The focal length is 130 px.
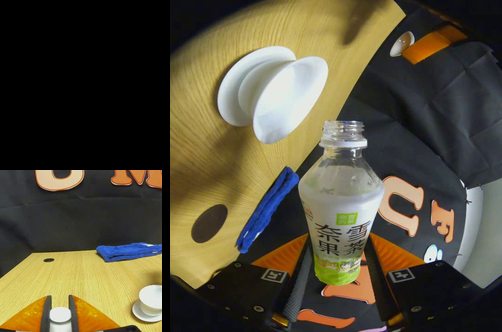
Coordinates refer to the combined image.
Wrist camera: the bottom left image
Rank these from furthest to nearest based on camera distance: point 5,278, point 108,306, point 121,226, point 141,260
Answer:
point 121,226, point 141,260, point 5,278, point 108,306

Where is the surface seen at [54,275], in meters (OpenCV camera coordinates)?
(-0.097, 0.104, 0.451)

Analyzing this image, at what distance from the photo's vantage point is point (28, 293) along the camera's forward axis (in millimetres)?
316

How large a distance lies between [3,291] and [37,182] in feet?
2.096

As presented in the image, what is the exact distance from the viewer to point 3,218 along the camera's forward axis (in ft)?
1.954

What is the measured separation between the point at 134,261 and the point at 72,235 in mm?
367

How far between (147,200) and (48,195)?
56.0 centimetres

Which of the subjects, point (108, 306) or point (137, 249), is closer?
point (108, 306)

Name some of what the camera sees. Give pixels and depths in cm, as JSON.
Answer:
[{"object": "blue towel", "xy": [129, 251], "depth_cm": 59.1}, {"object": "table", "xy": [78, 273], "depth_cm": 47.1}, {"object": "white teacup lid", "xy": [60, 324], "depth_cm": 9.2}]

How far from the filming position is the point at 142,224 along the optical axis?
66.2cm

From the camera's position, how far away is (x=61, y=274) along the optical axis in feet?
1.505

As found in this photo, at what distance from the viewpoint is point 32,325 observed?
8.1cm

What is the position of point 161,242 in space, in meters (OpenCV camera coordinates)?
(0.527, -0.050, 0.702)

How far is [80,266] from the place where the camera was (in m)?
0.532

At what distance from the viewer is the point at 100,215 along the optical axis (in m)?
0.655

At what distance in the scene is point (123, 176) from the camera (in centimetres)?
55.5

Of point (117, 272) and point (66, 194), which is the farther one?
point (66, 194)

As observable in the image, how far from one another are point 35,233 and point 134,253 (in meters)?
0.548
